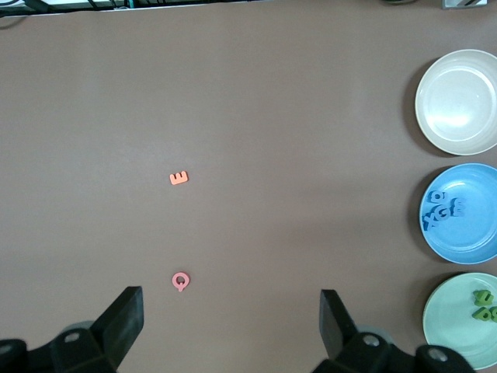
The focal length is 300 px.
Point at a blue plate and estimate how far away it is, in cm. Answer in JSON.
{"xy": [458, 210], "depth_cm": 59.3}
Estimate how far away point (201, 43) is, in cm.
57.5
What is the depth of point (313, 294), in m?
0.608
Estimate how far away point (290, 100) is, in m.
0.584
